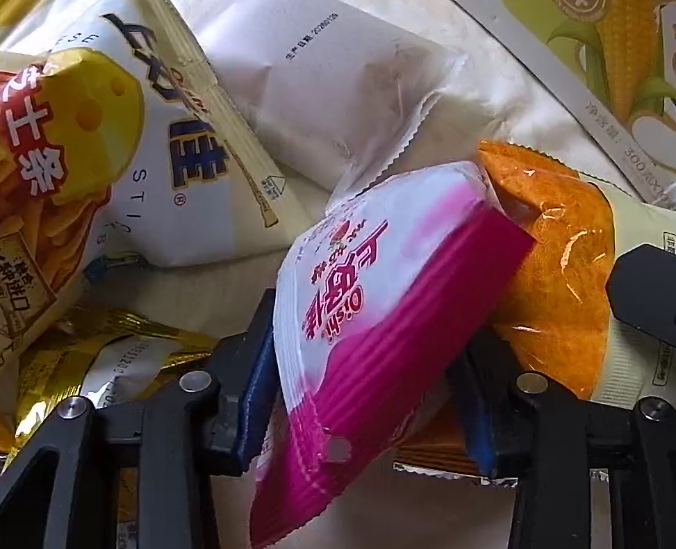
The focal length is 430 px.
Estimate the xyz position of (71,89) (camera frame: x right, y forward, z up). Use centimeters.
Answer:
(-6.8, 8.5, 4.2)

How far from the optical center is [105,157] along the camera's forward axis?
3.82 inches

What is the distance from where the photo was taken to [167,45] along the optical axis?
0.396 feet

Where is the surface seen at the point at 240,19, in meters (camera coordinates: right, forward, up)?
(-0.040, 0.141, 0.096)

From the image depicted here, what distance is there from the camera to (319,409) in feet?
0.24

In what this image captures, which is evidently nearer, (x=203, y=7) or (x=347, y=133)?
(x=347, y=133)

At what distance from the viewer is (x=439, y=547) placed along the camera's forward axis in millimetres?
130

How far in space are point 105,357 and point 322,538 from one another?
94 millimetres

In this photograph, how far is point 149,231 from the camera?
0.12 metres

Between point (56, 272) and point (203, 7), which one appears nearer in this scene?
point (56, 272)

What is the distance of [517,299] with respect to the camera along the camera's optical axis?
0.338ft

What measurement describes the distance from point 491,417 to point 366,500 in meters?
0.08

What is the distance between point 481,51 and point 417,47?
0.189ft

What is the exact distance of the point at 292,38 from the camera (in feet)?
0.45

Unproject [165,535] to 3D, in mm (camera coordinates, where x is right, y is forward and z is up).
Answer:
(-25, 50, -39)

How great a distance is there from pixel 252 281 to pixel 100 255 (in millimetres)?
56

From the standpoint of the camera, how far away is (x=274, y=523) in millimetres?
85

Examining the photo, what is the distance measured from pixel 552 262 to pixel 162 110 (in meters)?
0.12

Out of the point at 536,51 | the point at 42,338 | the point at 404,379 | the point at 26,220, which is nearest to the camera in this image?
the point at 404,379

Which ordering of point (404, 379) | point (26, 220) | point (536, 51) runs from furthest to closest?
point (536, 51), point (26, 220), point (404, 379)

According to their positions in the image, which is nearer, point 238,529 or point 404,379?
point 404,379

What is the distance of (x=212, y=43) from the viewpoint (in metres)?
0.14
